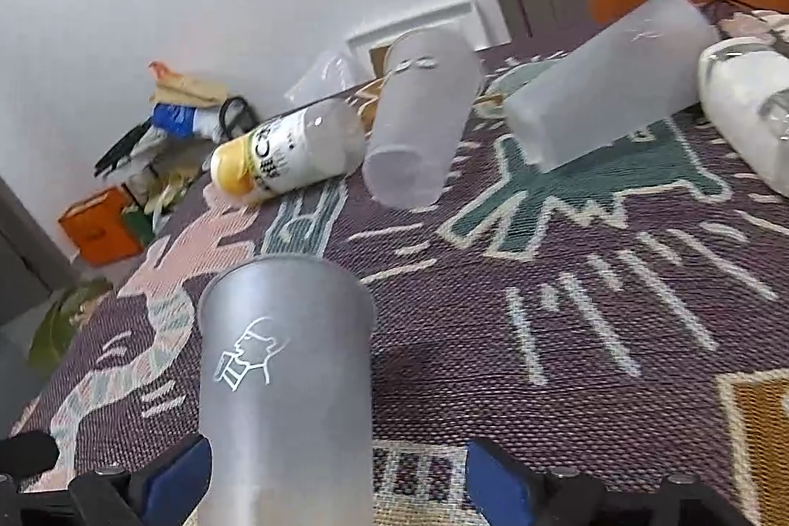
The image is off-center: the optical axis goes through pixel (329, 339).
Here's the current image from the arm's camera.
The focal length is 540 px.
### Along the camera axes (x right, y down, z forward), how far is the frosted grey cup from the camera in each direction? Give signed values in cm.
[-1.6, 3.5, 19.1]

